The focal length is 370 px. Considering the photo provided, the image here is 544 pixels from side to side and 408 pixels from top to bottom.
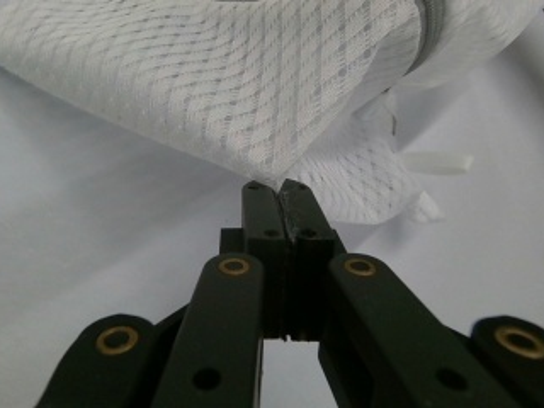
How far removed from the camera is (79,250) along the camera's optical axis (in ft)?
0.406

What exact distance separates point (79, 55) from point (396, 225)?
0.175 m

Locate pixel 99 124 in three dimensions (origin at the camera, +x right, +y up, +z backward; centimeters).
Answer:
(-7.1, 3.2, -14.4)

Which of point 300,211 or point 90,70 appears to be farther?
point 90,70

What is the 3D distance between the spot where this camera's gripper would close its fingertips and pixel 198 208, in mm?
50

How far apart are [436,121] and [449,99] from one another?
3.5 cm

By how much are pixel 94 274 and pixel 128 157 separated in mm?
49

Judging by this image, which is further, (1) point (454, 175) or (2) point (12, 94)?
(1) point (454, 175)

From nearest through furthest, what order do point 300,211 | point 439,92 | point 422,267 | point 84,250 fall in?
1. point 300,211
2. point 84,250
3. point 422,267
4. point 439,92

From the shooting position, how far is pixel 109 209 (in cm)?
13.4

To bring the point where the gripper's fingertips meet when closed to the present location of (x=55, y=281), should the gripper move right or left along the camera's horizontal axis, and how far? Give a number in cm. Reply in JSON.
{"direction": "left", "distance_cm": 7.2}

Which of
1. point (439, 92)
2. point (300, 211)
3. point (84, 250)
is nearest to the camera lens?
point (300, 211)

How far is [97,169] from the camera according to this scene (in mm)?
137

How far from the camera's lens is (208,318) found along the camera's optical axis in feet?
0.197

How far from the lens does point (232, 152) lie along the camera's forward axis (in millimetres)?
128

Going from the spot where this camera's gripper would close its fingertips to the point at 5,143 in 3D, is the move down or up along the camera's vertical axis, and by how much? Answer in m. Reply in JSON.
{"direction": "up", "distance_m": 0.028}

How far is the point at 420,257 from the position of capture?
0.211 m

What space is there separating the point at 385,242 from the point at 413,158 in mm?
67

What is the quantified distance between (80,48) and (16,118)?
0.036m

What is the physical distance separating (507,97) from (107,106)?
346 mm

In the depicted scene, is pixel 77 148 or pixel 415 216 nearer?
pixel 77 148

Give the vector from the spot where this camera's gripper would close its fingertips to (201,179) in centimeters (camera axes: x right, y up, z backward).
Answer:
(-3.0, 1.7, -4.5)

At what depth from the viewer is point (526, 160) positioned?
31.9 cm

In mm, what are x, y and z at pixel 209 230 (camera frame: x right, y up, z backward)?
(-26, -11, -152)

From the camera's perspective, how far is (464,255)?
232 mm

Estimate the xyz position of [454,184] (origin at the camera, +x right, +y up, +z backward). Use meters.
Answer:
(0.119, 0.013, -0.255)

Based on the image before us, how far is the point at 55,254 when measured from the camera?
4.73 inches
